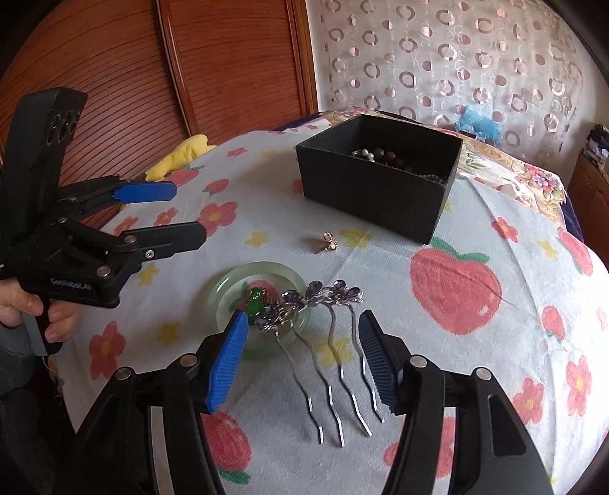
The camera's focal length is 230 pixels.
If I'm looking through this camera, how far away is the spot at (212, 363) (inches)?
3.0 inches

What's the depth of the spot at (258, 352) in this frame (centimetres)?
13.1 centimetres

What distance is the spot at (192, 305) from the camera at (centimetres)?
15.8 centimetres

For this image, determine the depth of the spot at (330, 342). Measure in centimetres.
13.1 centimetres

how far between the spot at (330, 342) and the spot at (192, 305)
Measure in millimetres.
103 millimetres

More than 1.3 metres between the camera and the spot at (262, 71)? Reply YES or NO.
NO

